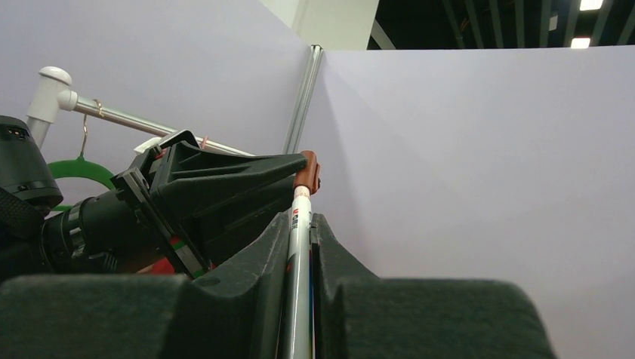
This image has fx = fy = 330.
Between the spot at (129, 154) and the spot at (338, 257), the one that lies farther from the camera is the spot at (129, 154).
Between the spot at (329, 26) and the spot at (385, 13), the one that lies farther from the camera is the spot at (385, 13).
Between the spot at (619, 102) and the spot at (294, 299), the one that lies farther from the camera is the spot at (619, 102).
The depth at the spot at (534, 180) is 0.66 metres.
As the crow flies, the spot at (329, 26) to the spot at (129, 154) is 1.05 metres.
